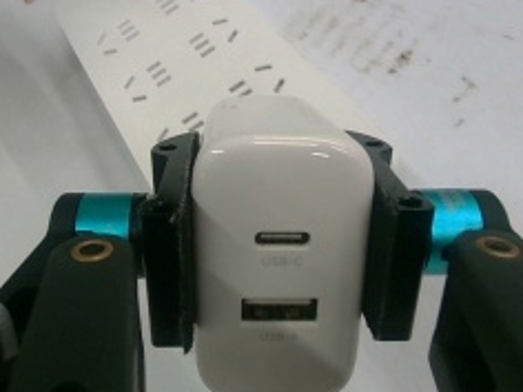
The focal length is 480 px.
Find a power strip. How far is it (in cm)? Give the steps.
Position in the image: (178, 47)
Edge pixels: (119, 127), (272, 29)
Span in the image = sqrt((272 - 119)^2 + (127 - 29)^2) = 182 px
Actual span ≈ 8.5 cm
Depth = focal length * actual span / span in the image = 480 * 8.5 / 182 = 22.4 cm
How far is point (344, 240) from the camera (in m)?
0.09
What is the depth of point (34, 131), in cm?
28.6
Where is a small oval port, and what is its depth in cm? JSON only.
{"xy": [269, 238], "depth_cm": 9.2}
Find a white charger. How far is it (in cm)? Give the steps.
Position in the image: (282, 173)
Edge pixels: (196, 248), (364, 248)
Span in the image = 364 - 196 = 168 px
Actual span ≈ 3.3 cm
Depth = focal length * actual span / span in the image = 480 * 3.3 / 168 = 9.4 cm
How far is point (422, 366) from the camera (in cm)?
16.7
